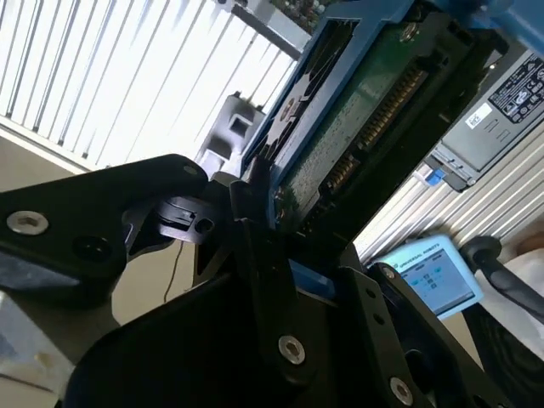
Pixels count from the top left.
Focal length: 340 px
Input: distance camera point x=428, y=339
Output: Maybe 98 mm.
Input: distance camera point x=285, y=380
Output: Maybe 61 mm.
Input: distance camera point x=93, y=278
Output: Maybe 64 mm.
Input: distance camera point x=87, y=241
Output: Maybe 70 mm.
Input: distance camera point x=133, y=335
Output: Maybe 62 mm.
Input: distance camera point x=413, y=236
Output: Maybe 627 mm.
